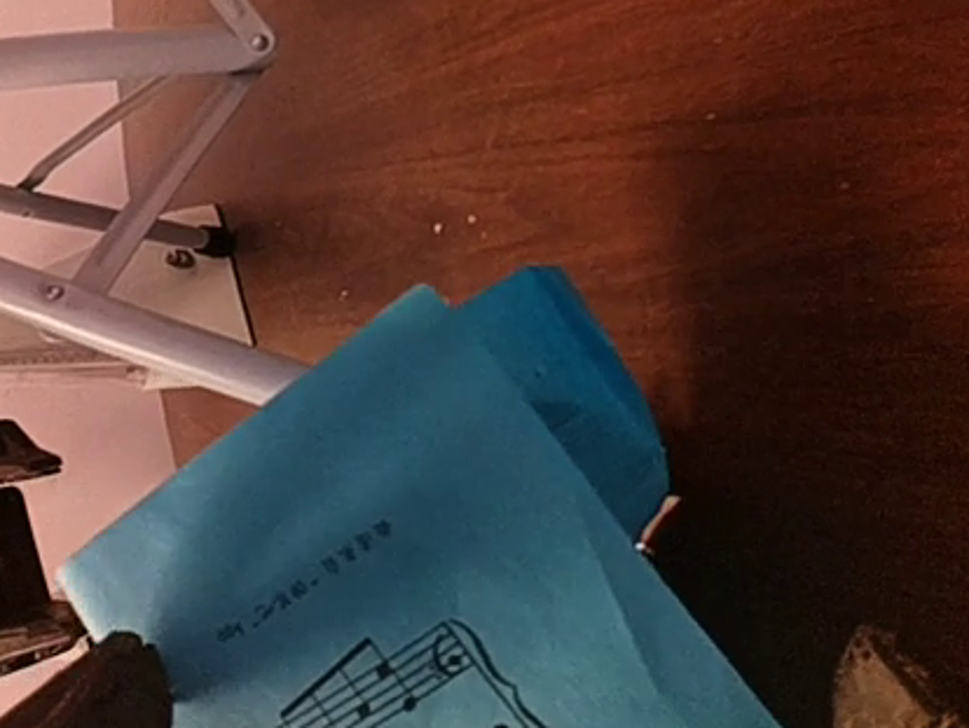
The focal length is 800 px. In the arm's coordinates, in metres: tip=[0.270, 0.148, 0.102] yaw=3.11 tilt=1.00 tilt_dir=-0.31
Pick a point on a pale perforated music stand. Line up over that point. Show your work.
Pale perforated music stand: pixel (216, 359)
Where the gripper would land: (614, 631)
Error right in the picture ≈ -0.111 m
Error up in the picture ≈ 0.018 m
Picture right, in the arm's axes = (cos(yaw), sin(yaw)) = (cos(3.11), sin(3.11)) = (-1.000, 0.032)
Picture up, in the arm's axes = (-sin(yaw), cos(yaw)) = (-0.032, -1.000)
Move = error right × picture right + error up × picture up = -0.111 × (-1.000, 0.032) + 0.018 × (-0.032, -1.000) = (0.110, -0.022) m
Target = tip + move = (0.270, 0.148) + (0.110, -0.022) = (0.380, 0.126) m
Distance to move = √(0.110² + (-0.022)²) = 0.112 m
Already lined up (within 0.02 m)? 0.112 ≥ 0.02, so no
